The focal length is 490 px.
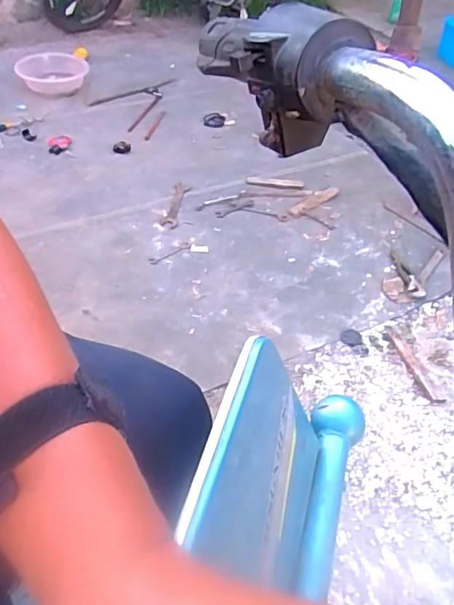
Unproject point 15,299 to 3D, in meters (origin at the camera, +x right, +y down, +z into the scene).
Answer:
(-0.096, -0.001, 0.221)

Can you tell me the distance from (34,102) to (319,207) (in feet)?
4.505

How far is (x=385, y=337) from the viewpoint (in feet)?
4.419

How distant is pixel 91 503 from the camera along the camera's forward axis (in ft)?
0.570

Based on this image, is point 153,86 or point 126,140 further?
point 153,86

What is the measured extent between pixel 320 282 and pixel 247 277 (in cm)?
22.3

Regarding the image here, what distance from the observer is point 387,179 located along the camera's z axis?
1.900m

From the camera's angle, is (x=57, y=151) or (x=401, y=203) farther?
(x=57, y=151)

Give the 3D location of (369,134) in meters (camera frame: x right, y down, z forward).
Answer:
(0.064, -0.075, 0.216)

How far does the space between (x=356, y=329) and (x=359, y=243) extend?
0.359m

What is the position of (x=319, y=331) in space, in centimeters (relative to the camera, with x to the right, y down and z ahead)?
(25.4, 8.1, 134.3)

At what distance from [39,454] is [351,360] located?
119.3 centimetres

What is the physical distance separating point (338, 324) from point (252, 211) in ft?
1.835

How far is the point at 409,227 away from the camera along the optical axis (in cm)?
164.5

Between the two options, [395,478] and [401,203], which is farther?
[401,203]

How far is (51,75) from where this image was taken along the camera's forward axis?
7.543ft

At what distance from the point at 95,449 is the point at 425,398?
3.867 ft

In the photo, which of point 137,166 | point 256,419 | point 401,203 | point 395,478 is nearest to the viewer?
point 256,419

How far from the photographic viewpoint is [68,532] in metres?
0.166

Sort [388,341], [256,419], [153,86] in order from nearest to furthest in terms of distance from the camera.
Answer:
[256,419], [388,341], [153,86]

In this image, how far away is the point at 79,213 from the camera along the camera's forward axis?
67.99 inches

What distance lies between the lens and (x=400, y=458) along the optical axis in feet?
3.659

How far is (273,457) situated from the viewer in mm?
353
